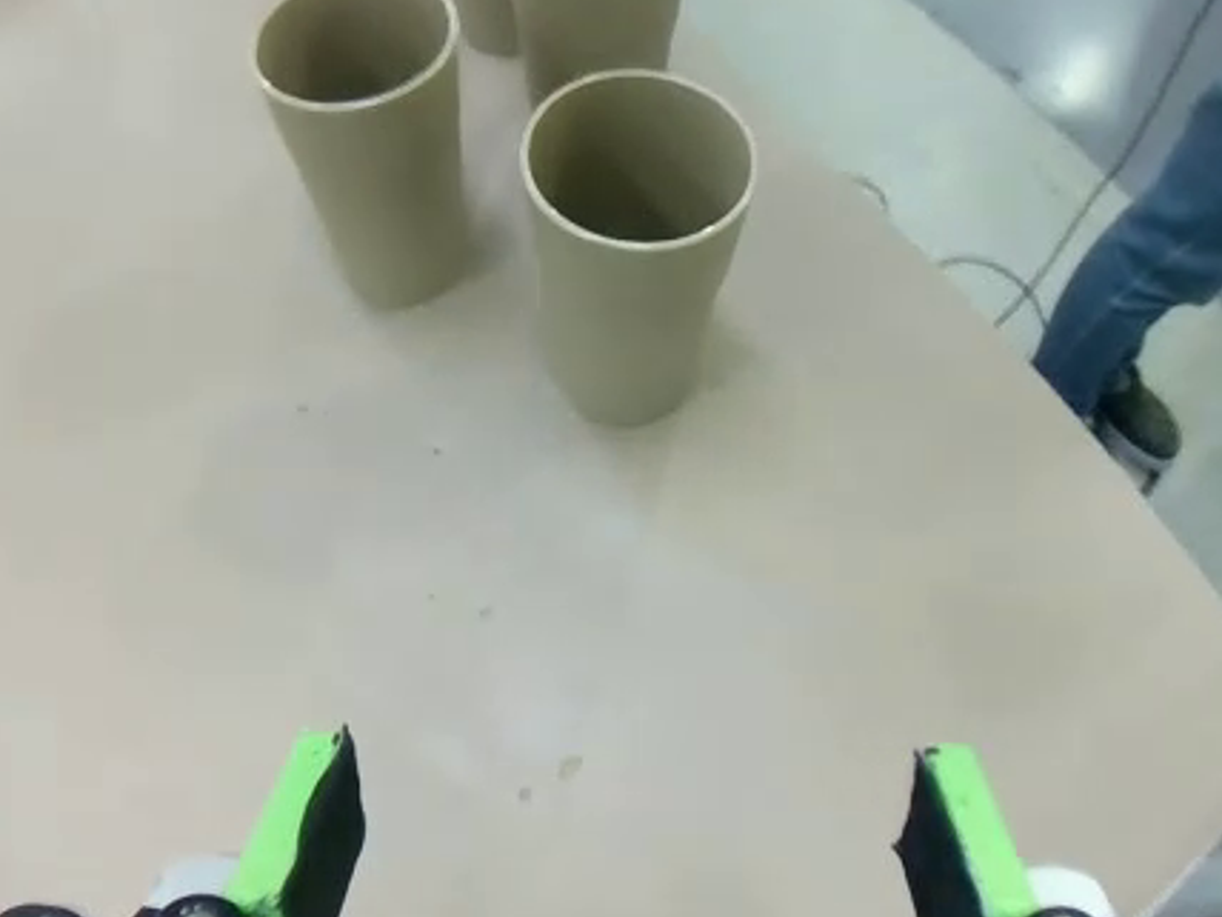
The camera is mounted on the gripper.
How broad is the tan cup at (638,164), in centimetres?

7.3

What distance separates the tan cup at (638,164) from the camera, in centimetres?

42.3

